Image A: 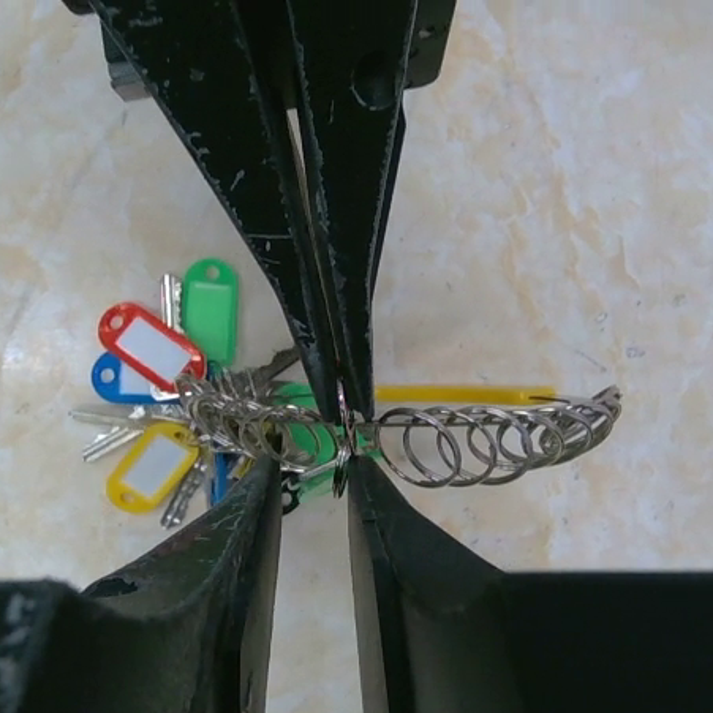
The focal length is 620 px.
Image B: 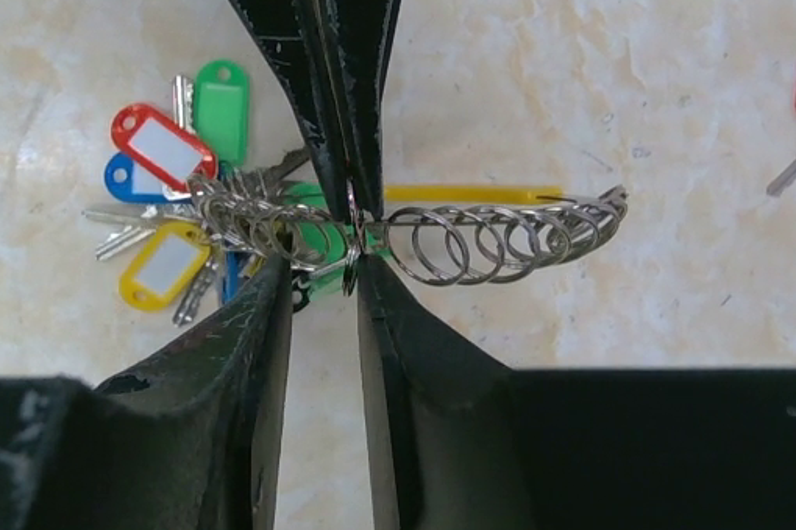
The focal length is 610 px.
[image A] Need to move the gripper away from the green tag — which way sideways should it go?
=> right
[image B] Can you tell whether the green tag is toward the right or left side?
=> left
